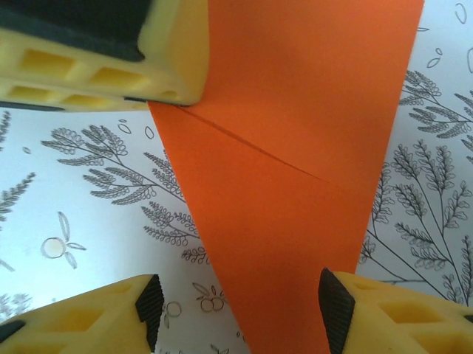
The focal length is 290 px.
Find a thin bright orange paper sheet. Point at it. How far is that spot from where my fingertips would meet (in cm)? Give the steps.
Where the fingertips would meet: pixel (242, 286), depth ≈ 9.3 cm
Thin bright orange paper sheet: pixel (276, 156), depth ≈ 12.1 cm
Ahead = object depth - fingertip depth = 12.1 - 9.3 = 2.8 cm
Right of the fingertips ≈ 1.5 cm
Down from the fingertips ≈ -4.4 cm
Straight-line distance = √(ahead² + right² + down²) = √(2.8² + 1.5² + (-4.4)²) = 5.4 cm
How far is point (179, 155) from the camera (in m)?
0.118
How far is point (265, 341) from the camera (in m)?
0.111
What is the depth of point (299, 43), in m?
0.128
